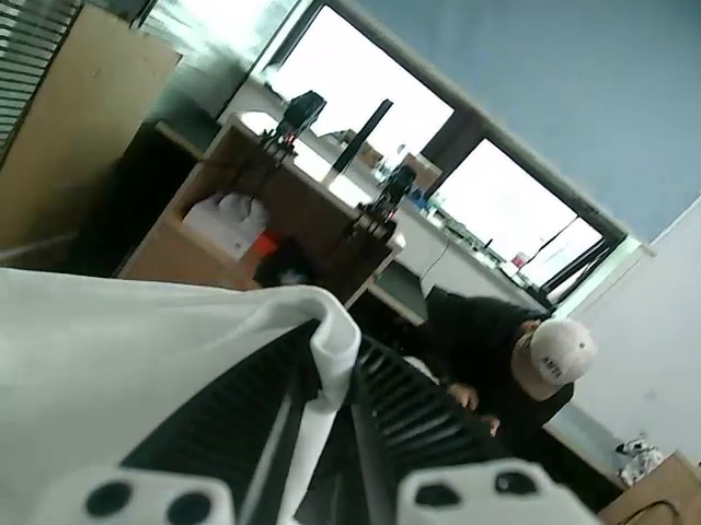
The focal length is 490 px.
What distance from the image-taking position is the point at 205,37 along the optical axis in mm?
1879

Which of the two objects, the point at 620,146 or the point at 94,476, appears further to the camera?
the point at 620,146

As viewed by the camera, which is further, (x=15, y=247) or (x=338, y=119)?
(x=338, y=119)

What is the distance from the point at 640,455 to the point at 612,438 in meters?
0.330

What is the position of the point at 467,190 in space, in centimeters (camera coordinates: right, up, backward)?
(56.6, 38.6, -264.3)

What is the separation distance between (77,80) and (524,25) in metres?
1.855

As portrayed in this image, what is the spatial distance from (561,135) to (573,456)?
148.3 centimetres

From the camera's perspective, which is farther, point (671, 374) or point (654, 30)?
point (671, 374)

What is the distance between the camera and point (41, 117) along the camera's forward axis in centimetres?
148.0

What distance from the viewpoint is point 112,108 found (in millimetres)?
1735

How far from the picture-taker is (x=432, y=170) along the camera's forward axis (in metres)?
2.527

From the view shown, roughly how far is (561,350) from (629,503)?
37.26 inches

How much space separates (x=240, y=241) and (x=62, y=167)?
0.673 m

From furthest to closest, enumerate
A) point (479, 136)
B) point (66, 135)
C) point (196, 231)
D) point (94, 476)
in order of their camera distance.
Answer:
point (479, 136)
point (196, 231)
point (66, 135)
point (94, 476)

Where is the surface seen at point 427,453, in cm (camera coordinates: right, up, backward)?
(1.2, -3.4, -8.7)

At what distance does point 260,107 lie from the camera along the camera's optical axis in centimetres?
265.0

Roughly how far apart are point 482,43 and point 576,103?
520mm

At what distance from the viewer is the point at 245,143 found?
205.5 centimetres

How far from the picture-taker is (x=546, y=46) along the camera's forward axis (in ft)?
7.445

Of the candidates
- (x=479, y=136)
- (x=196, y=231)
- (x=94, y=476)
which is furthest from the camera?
(x=479, y=136)

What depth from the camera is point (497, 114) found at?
238.1cm

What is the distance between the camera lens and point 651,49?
2.198 m

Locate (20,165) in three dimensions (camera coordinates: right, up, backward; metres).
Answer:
(-1.075, 0.307, -1.558)
